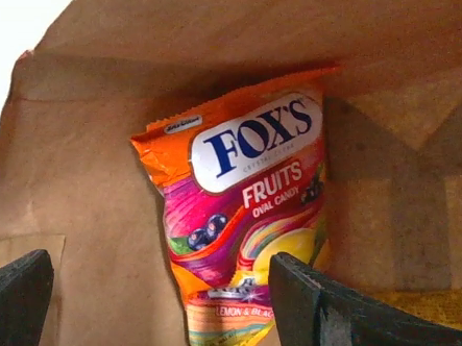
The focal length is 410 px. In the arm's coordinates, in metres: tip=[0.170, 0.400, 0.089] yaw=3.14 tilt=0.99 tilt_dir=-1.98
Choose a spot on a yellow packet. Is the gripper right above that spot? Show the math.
Yellow packet: at (431, 304)
Going straight down, the gripper lands at: (96, 240)
Gap right in the image ≈ 0.211 m
Gap up in the image ≈ -0.047 m
Image right, in the arm's axes = (cos(yaw), sin(yaw)) = (cos(3.14), sin(3.14)) = (-1.000, 0.002)
Image up, in the arm's axes = (-sin(yaw), cos(yaw)) = (-0.002, -1.000)
Move = gap right × image right + gap up × image up = 0.211 × (-1.000, 0.002) + (-0.047) × (-0.002, -1.000) = (-0.211, 0.047) m
Goal = tip + move = (0.170, 0.400) + (-0.211, 0.047) = (-0.041, 0.447) m
Length of the move = √((-0.211)² + 0.047²) = 0.216 m
Lined up (within 0.02 m)? 0.216 ≥ 0.02, so no
